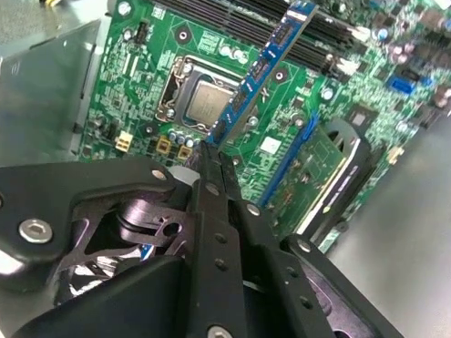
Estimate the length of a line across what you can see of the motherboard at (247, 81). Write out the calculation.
True size ≈ 24.6 cm
Opposite edges: (106, 39), (417, 132)
Apparent size = √((417 - 106)² + (132 - 39)²) = 325 px
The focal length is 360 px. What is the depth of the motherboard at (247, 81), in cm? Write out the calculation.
Depth = focal length × true size / apparent size = 360 × 24.6 / 325 = 27.2 cm
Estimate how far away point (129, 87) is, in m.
0.27
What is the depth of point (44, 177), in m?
0.09
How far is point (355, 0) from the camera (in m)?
0.24
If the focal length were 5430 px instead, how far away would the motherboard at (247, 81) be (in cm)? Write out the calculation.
Depth = focal length × true size / apparent size = 5430 × 24.6 / 325 = 411.0 cm
